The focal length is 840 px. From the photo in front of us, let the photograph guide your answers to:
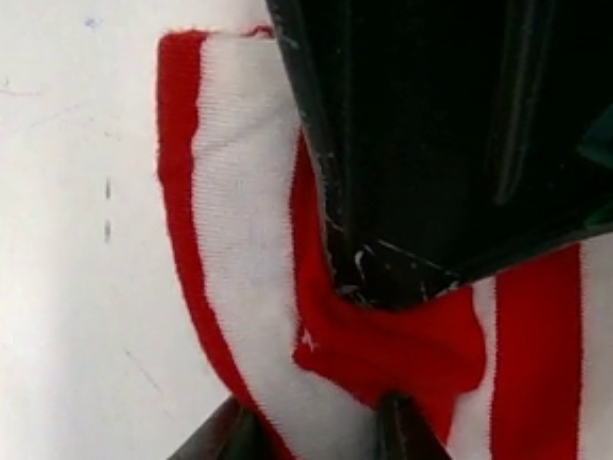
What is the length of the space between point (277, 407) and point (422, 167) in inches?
1.86

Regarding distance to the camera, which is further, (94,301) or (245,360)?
(94,301)

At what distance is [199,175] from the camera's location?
0.118 m

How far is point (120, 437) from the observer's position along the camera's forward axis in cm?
16.8

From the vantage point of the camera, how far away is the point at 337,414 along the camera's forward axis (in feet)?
0.423

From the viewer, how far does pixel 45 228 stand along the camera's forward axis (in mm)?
160

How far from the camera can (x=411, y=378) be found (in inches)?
5.15

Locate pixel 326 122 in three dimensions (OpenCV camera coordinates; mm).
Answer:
(2, -12, 96)

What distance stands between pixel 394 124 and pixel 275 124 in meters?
0.026

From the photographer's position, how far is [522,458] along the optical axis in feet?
0.466

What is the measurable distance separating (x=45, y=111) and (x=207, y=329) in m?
0.057

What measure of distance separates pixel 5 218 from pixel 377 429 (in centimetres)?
8.1

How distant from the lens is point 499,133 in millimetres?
91

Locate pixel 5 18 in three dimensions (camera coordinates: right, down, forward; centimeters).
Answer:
(-5.2, -3.7, 15.2)

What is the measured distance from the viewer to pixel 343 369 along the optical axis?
0.125 metres

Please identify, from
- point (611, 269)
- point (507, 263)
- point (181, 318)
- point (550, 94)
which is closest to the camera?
point (550, 94)

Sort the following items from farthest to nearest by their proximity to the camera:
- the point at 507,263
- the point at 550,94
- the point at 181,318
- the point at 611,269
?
the point at 181,318 > the point at 611,269 > the point at 507,263 > the point at 550,94

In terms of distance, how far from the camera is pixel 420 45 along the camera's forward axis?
0.086 metres

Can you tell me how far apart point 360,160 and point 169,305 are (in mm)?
71

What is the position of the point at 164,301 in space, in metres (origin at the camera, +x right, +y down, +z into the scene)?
(-0.027, 0.014, 0.160)

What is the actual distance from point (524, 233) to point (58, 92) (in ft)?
0.296

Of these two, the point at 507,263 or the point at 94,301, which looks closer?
the point at 507,263

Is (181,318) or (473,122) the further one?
(181,318)
